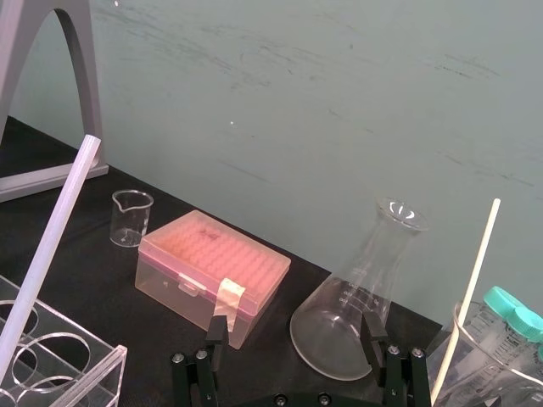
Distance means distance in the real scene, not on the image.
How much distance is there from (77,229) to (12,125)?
284mm

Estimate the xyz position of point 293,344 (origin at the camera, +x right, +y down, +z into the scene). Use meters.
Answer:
(0.017, 0.124, 0.304)

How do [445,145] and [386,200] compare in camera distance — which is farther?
[445,145]

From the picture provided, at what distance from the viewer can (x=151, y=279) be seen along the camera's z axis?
28.9 cm

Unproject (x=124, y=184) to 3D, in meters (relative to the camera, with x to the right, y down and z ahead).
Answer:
(-0.204, -0.033, 0.452)

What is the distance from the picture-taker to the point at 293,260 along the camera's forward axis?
1.395ft

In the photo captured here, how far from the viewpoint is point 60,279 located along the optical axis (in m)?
0.28

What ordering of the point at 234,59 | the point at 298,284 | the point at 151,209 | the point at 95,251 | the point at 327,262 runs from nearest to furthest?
the point at 95,251 < the point at 298,284 < the point at 151,209 < the point at 234,59 < the point at 327,262

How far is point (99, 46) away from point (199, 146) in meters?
0.31

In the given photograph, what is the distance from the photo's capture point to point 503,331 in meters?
0.25

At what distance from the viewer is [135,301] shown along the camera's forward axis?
11.37 inches

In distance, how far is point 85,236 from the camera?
0.34m

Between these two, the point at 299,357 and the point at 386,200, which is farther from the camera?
the point at 299,357

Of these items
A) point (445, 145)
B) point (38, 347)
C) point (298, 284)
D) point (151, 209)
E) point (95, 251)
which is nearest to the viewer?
point (38, 347)

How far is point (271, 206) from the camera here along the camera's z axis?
2.366 ft

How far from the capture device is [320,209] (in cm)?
68.5

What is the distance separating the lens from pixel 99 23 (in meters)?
0.71

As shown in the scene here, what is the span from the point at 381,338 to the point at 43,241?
15.5 cm

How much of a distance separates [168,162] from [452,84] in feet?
1.94

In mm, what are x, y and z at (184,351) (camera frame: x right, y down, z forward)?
(-71, 112, 261)

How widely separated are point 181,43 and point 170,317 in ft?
1.89

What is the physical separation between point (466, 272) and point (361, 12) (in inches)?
19.76

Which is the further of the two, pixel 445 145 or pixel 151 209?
pixel 445 145
